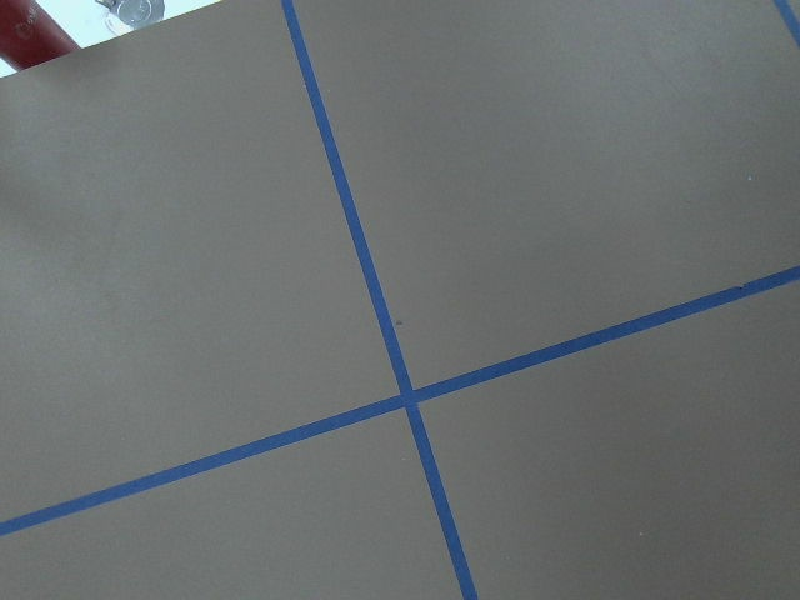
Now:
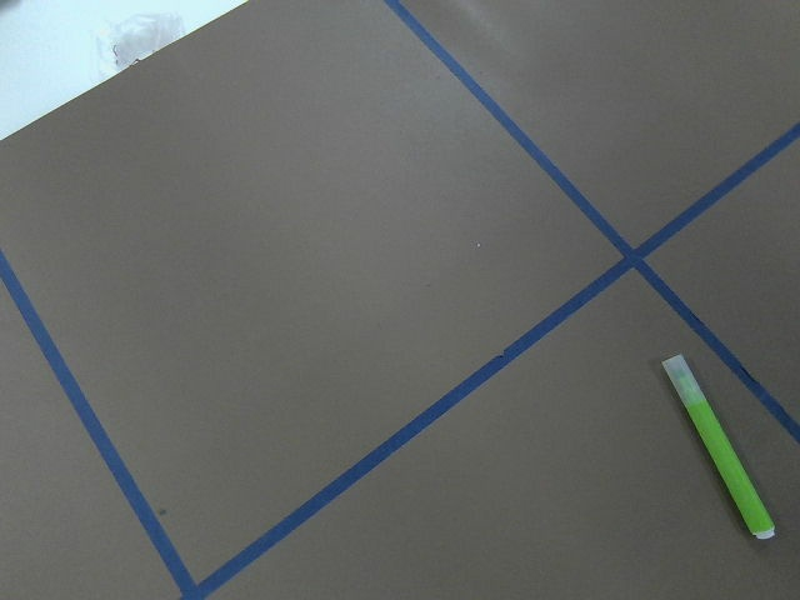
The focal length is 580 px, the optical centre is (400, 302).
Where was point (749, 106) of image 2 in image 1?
out of view
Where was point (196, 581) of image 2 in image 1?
[414, 387]
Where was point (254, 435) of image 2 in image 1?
[491, 285]
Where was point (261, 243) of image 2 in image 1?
[540, 117]
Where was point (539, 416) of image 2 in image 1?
[762, 353]
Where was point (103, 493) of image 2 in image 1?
[354, 291]
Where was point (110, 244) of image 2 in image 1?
[404, 82]
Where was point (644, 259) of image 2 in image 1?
out of view
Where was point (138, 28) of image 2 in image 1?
out of view
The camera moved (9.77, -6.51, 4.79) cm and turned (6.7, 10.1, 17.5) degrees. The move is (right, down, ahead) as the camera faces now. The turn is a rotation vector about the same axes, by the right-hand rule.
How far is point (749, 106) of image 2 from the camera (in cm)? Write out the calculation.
Same point in image 1: out of view, so can't triangulate
Estimated depth ≈ 50.4 cm
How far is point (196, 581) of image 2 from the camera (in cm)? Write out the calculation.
Same point in image 1: (414, 387)
Lens distortion: small
With the camera's turn undone = (414, 387) rotated by (-6.7, -10.1, -17.5) degrees = (348, 465)
Disparity in x = 348 - 196 = 152 px
Pixels from centre = 348 - 400 = -52 px
Depth = (focal length × move right - pixels from centre × move ahead) / disparity = (580 × 9.77 - (-52) × 4.79) / 152 = (5666.6 - (-249.08)) / 152 = 5915.68 / 152 = 38.9 cm
